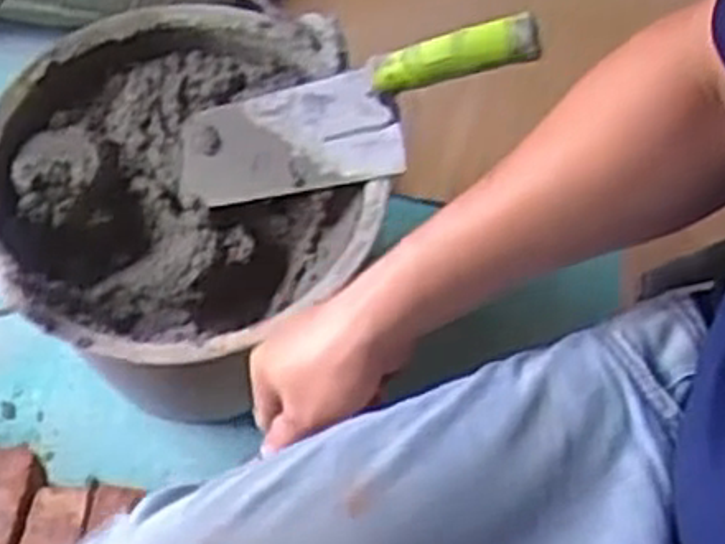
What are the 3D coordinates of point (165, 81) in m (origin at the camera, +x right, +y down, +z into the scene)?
(-0.162, -0.157, 0.933)

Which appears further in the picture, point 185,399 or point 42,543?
point 185,399

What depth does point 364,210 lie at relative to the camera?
2.809ft

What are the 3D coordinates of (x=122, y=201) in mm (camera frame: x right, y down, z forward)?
(-191, -56, 901)

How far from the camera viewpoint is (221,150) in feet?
2.958

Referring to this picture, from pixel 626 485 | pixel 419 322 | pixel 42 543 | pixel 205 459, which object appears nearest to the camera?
pixel 626 485

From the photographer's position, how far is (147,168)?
911 millimetres

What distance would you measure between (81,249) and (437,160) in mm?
404

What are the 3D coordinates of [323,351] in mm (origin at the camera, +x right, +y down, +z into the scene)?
(-21, 44, 631)

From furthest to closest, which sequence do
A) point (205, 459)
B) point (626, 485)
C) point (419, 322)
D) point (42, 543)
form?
1. point (205, 459)
2. point (42, 543)
3. point (419, 322)
4. point (626, 485)

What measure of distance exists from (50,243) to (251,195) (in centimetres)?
16.1

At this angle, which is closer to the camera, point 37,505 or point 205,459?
point 37,505

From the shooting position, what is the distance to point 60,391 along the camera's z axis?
102.8 cm

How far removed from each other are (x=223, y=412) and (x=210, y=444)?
0.030 m

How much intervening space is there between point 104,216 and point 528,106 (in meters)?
0.474

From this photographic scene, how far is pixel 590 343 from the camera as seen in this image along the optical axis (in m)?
0.614

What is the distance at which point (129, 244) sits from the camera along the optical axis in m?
0.904

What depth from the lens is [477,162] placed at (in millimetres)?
1169

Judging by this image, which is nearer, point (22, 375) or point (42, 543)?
point (42, 543)

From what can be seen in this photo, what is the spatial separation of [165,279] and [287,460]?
380 millimetres

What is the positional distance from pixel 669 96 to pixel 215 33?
1.596 feet

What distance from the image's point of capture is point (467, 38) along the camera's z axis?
0.797 meters

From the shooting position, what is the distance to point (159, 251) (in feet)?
2.970
